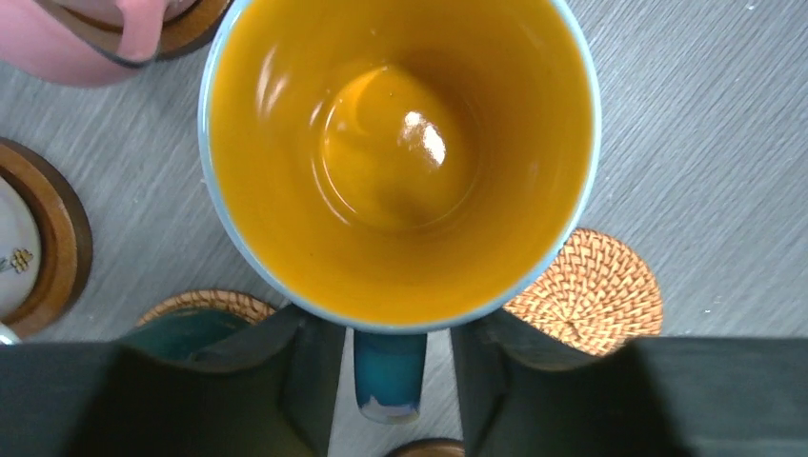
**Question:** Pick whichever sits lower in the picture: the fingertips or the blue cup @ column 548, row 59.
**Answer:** The fingertips

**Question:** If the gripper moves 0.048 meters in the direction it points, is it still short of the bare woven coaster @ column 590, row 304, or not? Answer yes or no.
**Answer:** No

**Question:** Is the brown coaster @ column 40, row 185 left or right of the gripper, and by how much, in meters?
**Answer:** 0.174 meters to the left

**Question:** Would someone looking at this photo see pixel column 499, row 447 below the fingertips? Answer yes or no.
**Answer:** Yes

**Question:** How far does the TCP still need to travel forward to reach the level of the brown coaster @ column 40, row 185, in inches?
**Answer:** 2.4 inches

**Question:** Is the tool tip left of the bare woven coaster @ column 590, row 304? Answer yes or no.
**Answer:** Yes

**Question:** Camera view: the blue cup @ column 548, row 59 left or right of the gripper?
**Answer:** Right

